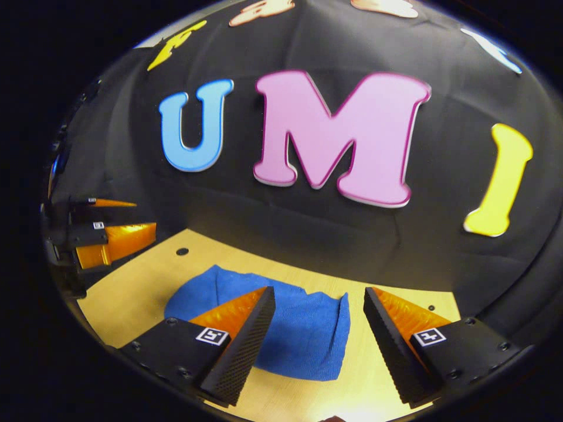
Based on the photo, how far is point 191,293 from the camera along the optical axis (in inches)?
17.52

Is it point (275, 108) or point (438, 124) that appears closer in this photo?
point (438, 124)

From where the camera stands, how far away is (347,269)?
19.35 inches

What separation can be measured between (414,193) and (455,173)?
10.8 centimetres

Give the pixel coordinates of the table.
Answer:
(140, 293)

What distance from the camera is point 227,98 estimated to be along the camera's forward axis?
38.4cm

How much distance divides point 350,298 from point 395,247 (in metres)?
0.202

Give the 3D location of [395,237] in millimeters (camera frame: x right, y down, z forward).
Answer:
(259, 68, 368)

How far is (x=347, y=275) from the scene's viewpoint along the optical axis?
0.503m

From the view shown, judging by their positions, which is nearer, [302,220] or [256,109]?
[256,109]

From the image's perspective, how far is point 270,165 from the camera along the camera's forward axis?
1.376 feet

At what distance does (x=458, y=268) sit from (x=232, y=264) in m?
0.699

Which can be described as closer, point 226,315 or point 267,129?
point 226,315

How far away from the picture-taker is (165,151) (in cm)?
53.6

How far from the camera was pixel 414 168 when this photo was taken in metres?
0.286

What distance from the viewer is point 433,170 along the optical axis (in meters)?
0.268

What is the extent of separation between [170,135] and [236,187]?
32.6 centimetres

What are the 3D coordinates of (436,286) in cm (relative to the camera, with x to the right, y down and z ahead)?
(45.6, 26.5, 37.8)
